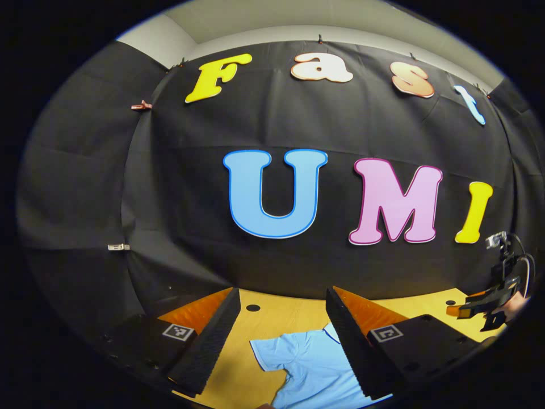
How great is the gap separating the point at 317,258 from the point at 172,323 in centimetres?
57.4

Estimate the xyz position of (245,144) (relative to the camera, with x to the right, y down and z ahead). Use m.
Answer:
(-0.095, -0.232, 0.591)

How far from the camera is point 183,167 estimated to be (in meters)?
0.67

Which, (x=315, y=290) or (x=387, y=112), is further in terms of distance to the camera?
(x=315, y=290)

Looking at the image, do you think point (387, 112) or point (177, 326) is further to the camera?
point (387, 112)

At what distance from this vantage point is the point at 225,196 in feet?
2.05

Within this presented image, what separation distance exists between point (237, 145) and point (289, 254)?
465mm

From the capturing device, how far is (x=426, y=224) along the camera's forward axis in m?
0.46

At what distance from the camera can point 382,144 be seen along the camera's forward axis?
0.48m

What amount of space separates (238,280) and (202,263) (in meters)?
0.17

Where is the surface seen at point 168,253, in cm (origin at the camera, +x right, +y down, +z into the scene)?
(-46.5, 23.6, 69.1)

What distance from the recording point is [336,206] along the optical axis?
1.780ft

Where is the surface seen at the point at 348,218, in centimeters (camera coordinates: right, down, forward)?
(23.5, 5.1, 53.9)

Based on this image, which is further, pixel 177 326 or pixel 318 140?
pixel 318 140

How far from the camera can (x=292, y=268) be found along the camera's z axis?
2.051 ft

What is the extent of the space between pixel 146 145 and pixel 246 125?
0.54 m

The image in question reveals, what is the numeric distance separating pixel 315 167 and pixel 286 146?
0.397 ft

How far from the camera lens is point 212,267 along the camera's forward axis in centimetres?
71.0

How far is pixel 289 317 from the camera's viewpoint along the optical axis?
0.54 metres

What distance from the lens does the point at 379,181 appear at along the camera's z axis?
0.49 meters

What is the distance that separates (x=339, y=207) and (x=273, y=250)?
279 millimetres
